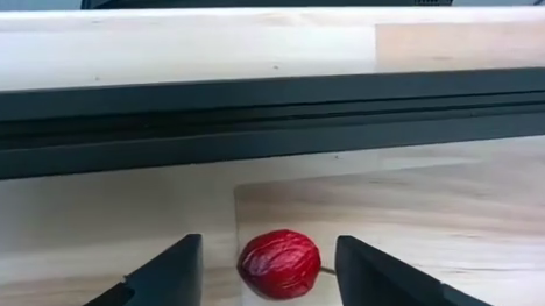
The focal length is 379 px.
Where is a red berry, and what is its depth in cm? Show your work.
Pixel: (280, 264)
Edge pixels: (254, 291), (308, 238)
Size in the image = √((308 − 254)² + (291 − 238)²) = 76 px
True size ≈ 2.2 cm
Distance = focal length × true size / size in the image = 379 × 2.2 / 76 = 11.0 cm
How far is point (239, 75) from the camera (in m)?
0.107
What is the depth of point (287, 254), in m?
0.105
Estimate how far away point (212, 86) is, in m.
0.092
